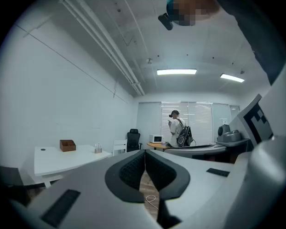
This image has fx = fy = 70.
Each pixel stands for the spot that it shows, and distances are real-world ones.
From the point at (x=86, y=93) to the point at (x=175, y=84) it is 10.7 feet.
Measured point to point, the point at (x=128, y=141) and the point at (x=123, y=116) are 3.2 feet apart.
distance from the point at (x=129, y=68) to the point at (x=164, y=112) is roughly 6.7 feet
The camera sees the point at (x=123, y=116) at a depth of 8.2 feet.
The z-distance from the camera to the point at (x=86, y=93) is 3.9 feet.
